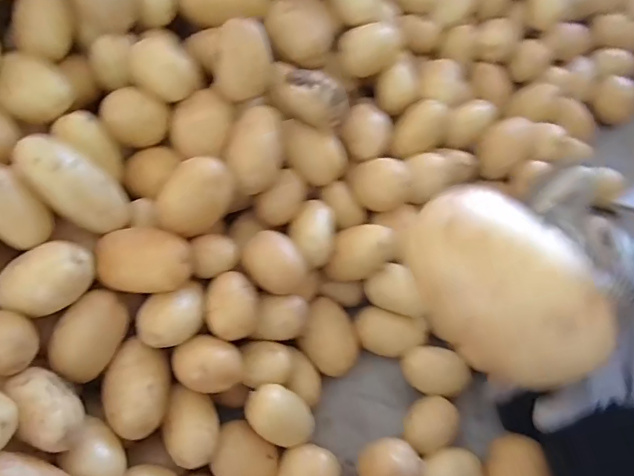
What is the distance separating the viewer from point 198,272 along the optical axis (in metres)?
0.571

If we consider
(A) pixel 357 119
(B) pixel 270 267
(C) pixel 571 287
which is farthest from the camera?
(A) pixel 357 119

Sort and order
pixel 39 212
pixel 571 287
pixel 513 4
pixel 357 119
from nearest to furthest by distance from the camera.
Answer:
pixel 571 287 → pixel 39 212 → pixel 357 119 → pixel 513 4

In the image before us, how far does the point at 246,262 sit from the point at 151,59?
26.2cm

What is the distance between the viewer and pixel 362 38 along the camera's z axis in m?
0.740

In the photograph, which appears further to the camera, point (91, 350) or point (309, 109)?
point (309, 109)

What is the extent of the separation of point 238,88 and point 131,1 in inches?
6.51

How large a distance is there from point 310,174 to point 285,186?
49mm

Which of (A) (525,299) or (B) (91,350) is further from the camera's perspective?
(B) (91,350)

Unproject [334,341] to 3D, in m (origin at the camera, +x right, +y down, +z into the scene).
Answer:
(0.024, 0.147, 0.665)

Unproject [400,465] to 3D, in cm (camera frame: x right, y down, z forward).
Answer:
(9.8, 26.9, 54.0)

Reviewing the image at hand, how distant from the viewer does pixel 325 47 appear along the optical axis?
72.7 centimetres

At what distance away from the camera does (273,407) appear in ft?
1.845

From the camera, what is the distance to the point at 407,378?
66.5 cm

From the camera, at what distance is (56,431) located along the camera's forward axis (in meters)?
0.441

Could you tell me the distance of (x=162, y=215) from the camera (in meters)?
0.561

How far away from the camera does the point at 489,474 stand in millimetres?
563

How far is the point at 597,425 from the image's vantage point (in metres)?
0.448

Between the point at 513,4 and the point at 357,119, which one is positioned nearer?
the point at 357,119

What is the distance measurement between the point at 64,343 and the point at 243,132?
0.314 metres

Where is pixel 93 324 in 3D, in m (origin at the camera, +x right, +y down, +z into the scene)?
(-0.245, 0.097, 0.523)

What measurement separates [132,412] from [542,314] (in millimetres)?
446

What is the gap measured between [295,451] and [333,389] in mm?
107
